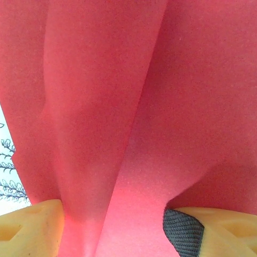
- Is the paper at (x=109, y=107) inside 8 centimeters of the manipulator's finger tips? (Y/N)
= Y.
